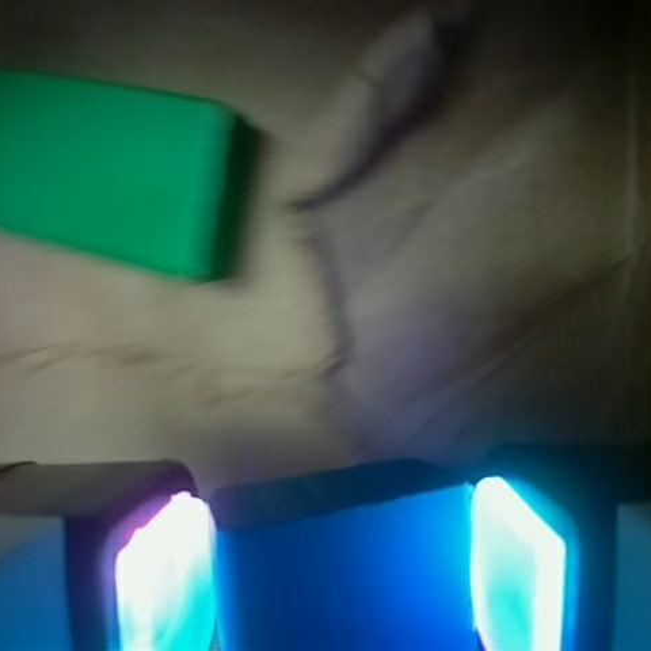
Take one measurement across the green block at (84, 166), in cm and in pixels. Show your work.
Actual span ≈ 2.8 cm
Edge pixels: (69, 246), (100, 83)
Span in pixels = √((100 − 69)² + (246 − 83)²) = 166 px
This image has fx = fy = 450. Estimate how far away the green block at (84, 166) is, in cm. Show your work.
Depth = focal length × actual span ÷ span in pixels = 450 × 2.8 ÷ 166 = 7.6 cm
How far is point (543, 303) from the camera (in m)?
0.078
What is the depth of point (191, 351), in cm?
9.3
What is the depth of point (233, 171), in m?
0.078
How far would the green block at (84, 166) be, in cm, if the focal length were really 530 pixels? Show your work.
Depth = focal length × actual span ÷ span in pixels = 530 × 2.8 ÷ 166 = 8.9 cm
